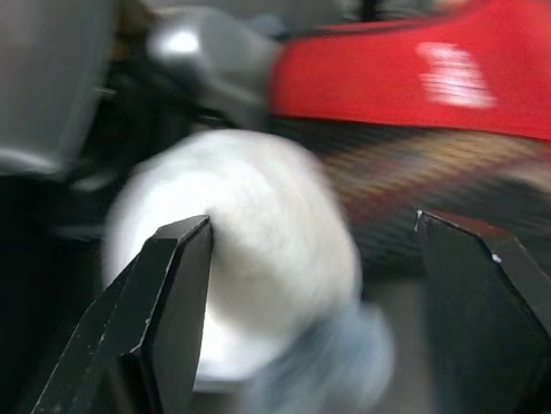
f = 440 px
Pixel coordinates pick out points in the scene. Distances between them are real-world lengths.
the spot at column 251, row 164 distance from the spot at column 177, row 178: 0.7 in
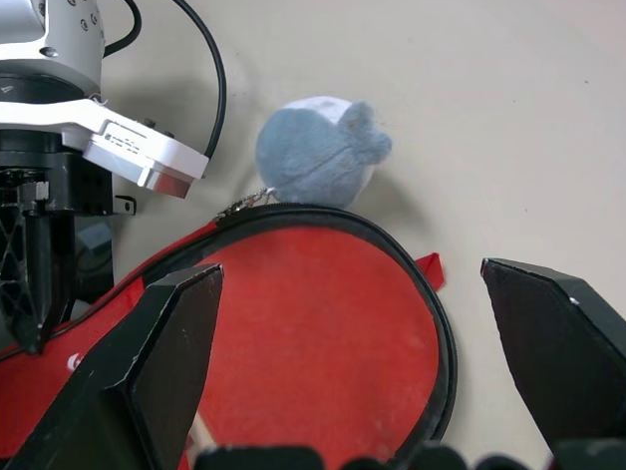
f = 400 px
the spot at column 198, row 301 distance from the spot at column 380, row 324: 6.4 in
